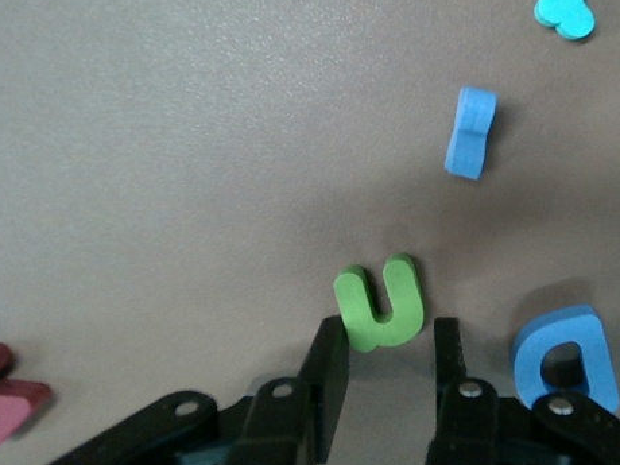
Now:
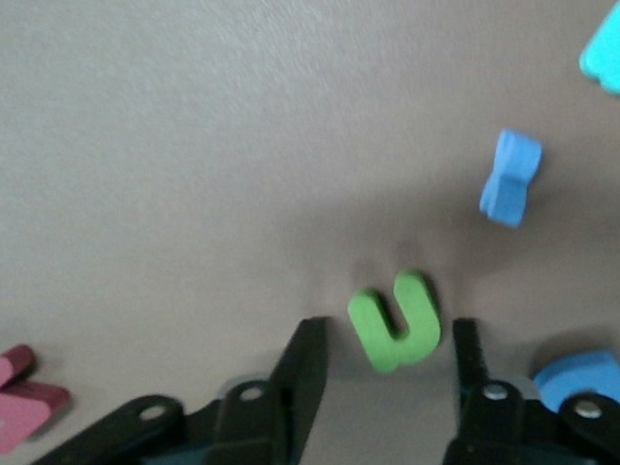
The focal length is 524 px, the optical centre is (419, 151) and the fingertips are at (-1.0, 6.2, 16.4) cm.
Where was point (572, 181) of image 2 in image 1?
[535, 132]
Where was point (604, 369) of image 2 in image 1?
[584, 322]
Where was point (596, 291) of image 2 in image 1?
[570, 244]
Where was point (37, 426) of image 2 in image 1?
[18, 423]
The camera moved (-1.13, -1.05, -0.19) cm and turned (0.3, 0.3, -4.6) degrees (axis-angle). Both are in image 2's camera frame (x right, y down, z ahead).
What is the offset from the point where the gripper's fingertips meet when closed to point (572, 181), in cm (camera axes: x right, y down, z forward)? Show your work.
Match in image 1: (535, 132)
Lens distortion: small
Without the rotation = (535, 132) rotated by (-0.3, -0.3, 4.6) degrees = (533, 144)
Parallax in x = 533 - 572 = -39 px
Pixels from centre = 533 - 419 = 114 px
Depth = (focal length · move right - pixels from centre · move ahead) / parallax = (524 · (-1.13) - 114 · (-0.19)) / (-39) = (-592.12 - (-21.66)) / (-39) = -570.46 / (-39) = 14.6 cm
Right of the camera = (x - centre x) · depth / focal length = (572 - 419) · 14.6 / 524 = 4.3 cm
Down from the camera = (y - centre y) · depth / focal length = (181 - 151) · 14.6 / 524 = 0.8 cm
From the fingertips = (right, down, depth) - fingertips = (4.3, 0.8, 14.6) - (-1.0, 6.2, 16.4) = (5.3, -5.4, -1.8) cm
If I closed now, would that point be between the fingertips? no
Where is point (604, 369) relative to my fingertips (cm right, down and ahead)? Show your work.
Match in image 1: (584, 322)
Lens distortion: small
Without the rotation = (584, 322) rotated by (-0.3, -0.3, 4.6) degrees = (567, 337)
Parallax in x = 567 - 604 = -37 px
Pixels from centre = 567 - 419 = 148 px
Depth = (focal length · move right - pixels from centre · move ahead) / parallax = (524 · (-1.13) - 148 · (-0.19)) / (-37) = (-592.12 - (-28.12)) / (-37) = -564 / (-37) = 15.2 cm
Right of the camera = (x - centre x) · depth / focal length = (604 - 419) · 15.2 / 524 = 5.4 cm
Down from the camera = (y - centre y) · depth / focal length = (369 - 151) · 15.2 / 524 = 6.3 cm
From the fingertips = (right, down, depth) - fingertips = (5.4, 6.3, 15.2) - (-1.0, 6.2, 16.4) = (6.4, 0.1, -1.2) cm
If I closed now, would that point be between the fingertips? no
